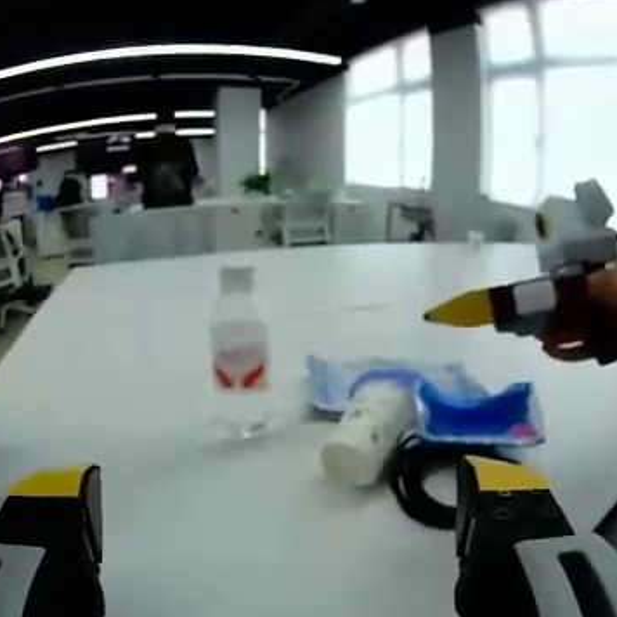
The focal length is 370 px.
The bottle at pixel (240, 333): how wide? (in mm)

50 millimetres

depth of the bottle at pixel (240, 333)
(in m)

0.321 metres

